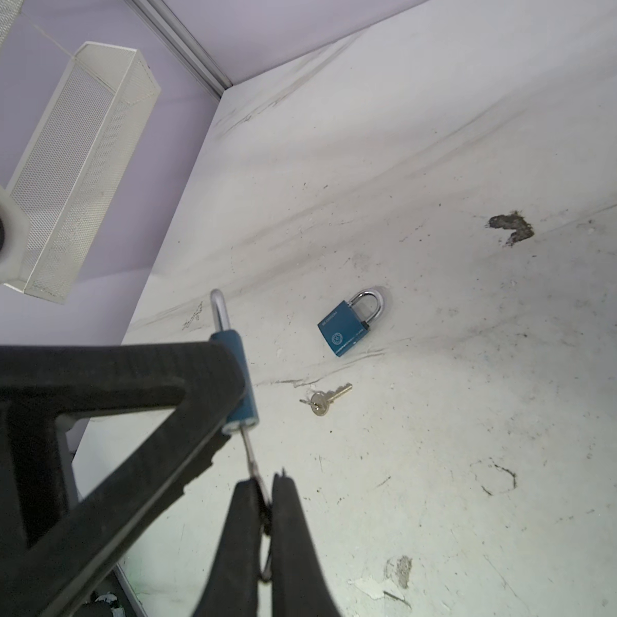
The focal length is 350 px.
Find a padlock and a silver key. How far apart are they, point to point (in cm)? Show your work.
Padlock: pixel (344, 328), depth ≈ 31.2 cm
Silver key: pixel (320, 399), depth ≈ 31.8 cm
Gap across the image ≈ 6.5 cm
Depth gap = 31.8 − 31.2 = 0.6 cm
Distance = √(gap across the image² + depth gap²) = √(6.5² + 0.6²) = 6.5 cm
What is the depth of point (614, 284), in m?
0.215
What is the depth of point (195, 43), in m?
0.645
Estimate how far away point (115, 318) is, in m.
0.632
